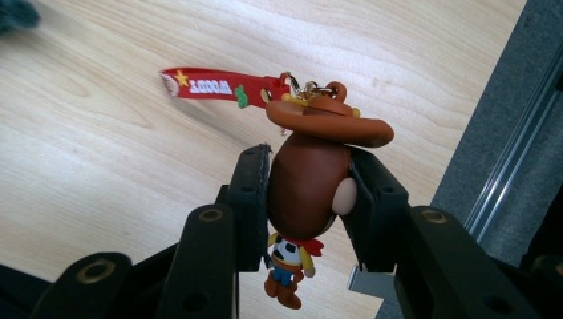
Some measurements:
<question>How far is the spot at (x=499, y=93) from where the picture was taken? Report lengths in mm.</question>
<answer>approximately 947 millimeters</answer>
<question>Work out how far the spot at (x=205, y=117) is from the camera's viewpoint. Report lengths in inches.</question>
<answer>approximately 8.5 inches</answer>
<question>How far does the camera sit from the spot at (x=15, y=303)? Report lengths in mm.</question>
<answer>approximately 208 millimeters</answer>
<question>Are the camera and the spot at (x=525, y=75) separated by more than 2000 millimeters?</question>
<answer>no</answer>
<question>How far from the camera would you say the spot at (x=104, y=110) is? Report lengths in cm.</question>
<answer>approximately 20.6 centimeters</answer>
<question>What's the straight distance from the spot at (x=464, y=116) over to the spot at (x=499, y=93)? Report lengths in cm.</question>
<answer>approximately 92.5 centimeters</answer>
